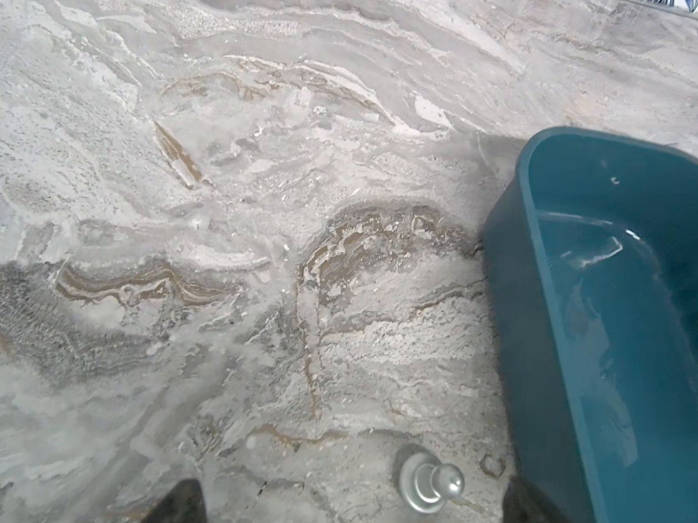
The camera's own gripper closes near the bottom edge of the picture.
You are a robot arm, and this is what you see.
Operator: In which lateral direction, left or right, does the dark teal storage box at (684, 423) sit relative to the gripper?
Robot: The answer is right.
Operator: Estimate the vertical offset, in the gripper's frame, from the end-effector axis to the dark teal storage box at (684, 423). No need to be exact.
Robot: Go 11 cm down.
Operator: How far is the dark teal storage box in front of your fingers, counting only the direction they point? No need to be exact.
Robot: 12 cm along the approach axis.
